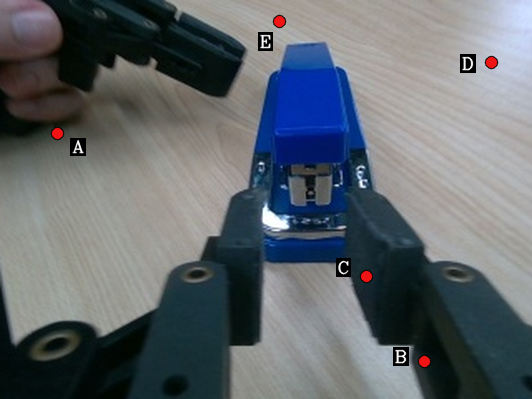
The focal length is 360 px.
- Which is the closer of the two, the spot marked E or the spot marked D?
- The spot marked D
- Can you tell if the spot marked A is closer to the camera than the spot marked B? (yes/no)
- No
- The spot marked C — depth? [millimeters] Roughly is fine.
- ~82 millimeters
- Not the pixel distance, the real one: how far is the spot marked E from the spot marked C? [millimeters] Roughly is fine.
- ~275 millimeters
